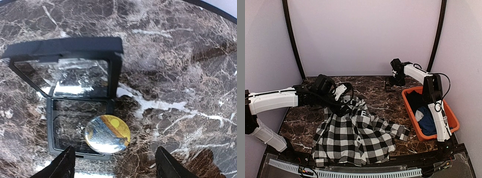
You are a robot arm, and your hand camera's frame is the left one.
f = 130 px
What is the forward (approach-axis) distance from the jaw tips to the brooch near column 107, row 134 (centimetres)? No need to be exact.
2 cm
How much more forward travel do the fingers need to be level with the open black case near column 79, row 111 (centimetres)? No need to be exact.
4 cm
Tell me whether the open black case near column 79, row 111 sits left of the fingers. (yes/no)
yes
